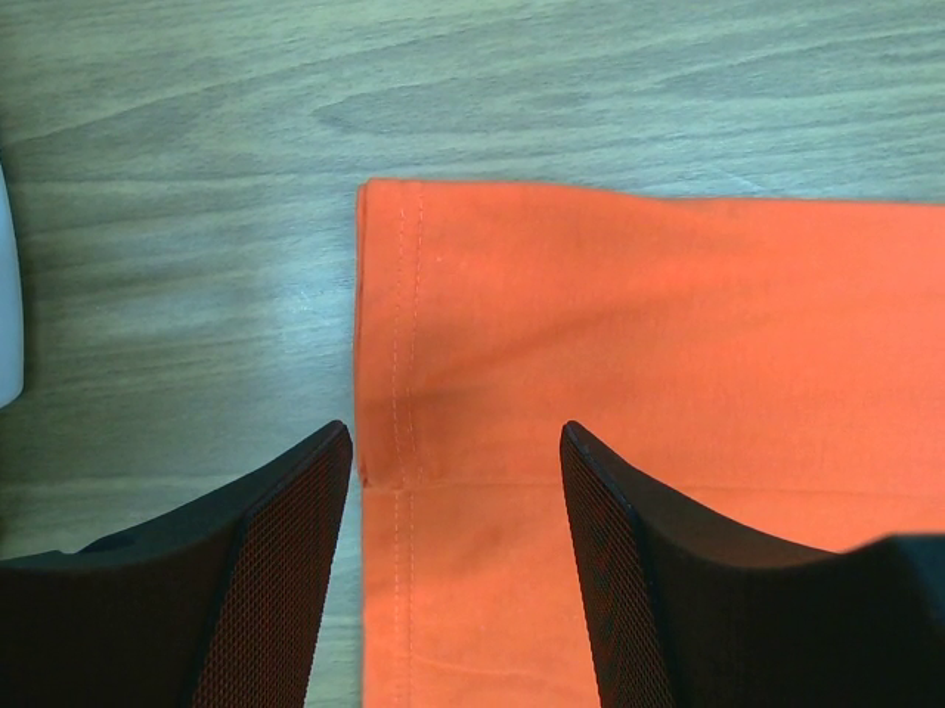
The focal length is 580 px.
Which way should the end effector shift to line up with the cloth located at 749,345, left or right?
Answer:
Right.
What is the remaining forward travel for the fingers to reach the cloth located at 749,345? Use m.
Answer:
About 0.050 m.
